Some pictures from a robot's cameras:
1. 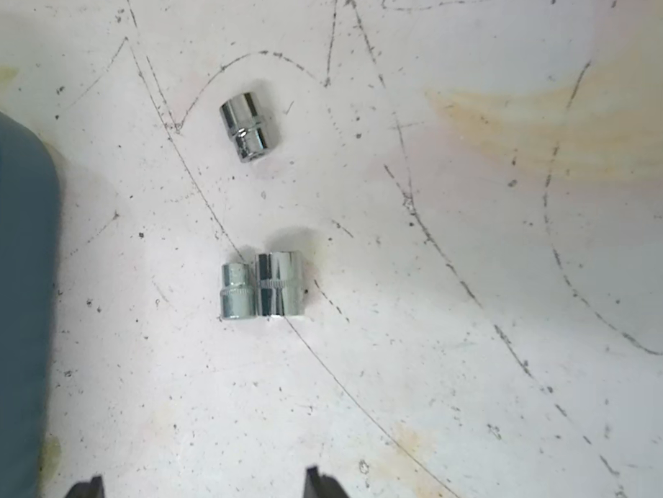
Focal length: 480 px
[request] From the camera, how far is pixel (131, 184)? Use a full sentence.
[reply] Measured from the camera, pixel (131, 184) is 8.8 inches away.
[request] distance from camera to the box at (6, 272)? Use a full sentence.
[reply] The box at (6, 272) is at a depth of 6.7 inches.
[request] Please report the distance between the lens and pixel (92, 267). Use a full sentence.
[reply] Pixel (92, 267) is at a depth of 8.7 inches.
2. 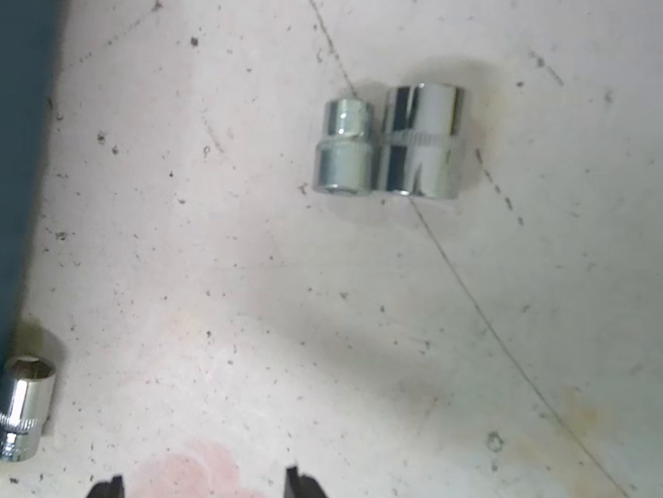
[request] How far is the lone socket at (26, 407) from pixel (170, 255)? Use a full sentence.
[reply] The segment joining the lone socket at (26, 407) and pixel (170, 255) has a length of 2.7 inches.
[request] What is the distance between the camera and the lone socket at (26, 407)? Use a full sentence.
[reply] In this image, the depth of the lone socket at (26, 407) is roughly 5.6 inches.
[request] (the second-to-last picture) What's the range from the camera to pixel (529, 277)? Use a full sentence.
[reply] Pixel (529, 277) sits 8.5 inches from the camera.
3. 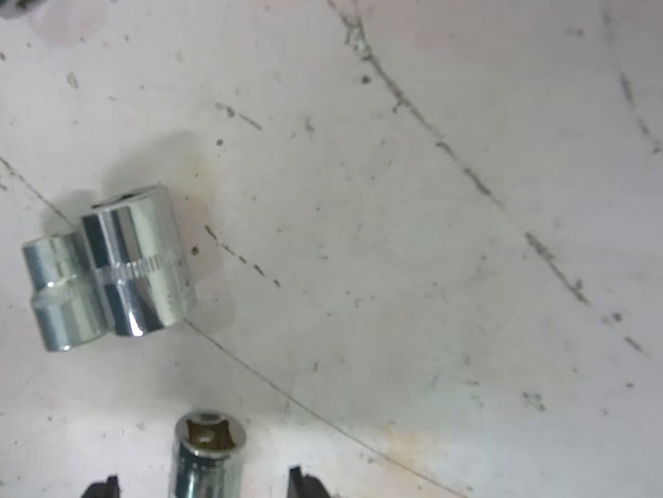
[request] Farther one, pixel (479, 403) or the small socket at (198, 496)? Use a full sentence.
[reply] Of the pair pixel (479, 403) and the small socket at (198, 496), the one farther out is pixel (479, 403).
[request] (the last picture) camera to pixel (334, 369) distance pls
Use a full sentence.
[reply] The camera depth at pixel (334, 369) is 4.8 inches.
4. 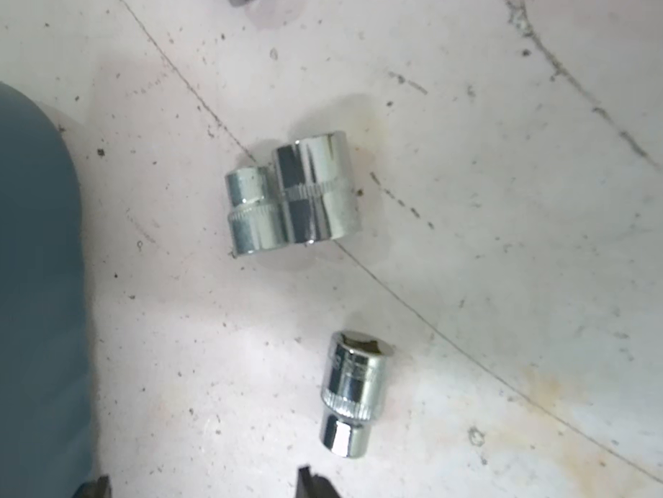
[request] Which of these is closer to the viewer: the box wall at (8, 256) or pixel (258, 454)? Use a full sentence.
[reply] In this photo, of the box wall at (8, 256) and pixel (258, 454), the one closer to the camera is the box wall at (8, 256).
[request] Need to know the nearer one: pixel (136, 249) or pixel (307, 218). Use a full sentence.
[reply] Depth-wise, of pixel (136, 249) and pixel (307, 218), the nearer is pixel (307, 218).
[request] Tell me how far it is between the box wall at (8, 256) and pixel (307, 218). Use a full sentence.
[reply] The box wall at (8, 256) and pixel (307, 218) are 2.9 inches apart.
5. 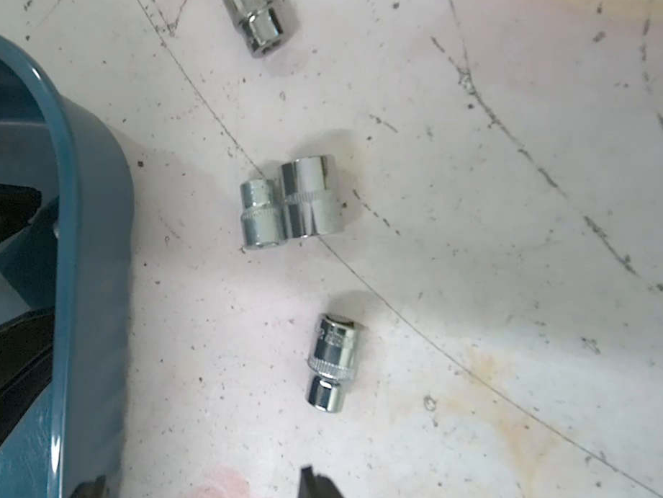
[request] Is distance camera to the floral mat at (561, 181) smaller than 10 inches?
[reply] Yep.
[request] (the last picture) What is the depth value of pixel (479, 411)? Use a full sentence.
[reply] The depth of pixel (479, 411) is 7.3 inches.
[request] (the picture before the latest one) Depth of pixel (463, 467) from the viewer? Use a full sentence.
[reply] The camera sees pixel (463, 467) at a depth of 6.1 inches.
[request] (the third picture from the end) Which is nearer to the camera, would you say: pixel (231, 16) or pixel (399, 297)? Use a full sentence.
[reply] Checking pixel (231, 16) against pixel (399, 297), the one with less depth is pixel (231, 16).
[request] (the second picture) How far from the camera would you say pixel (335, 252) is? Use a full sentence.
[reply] Looking through the camera, pixel (335, 252) is about 5.8 inches away.
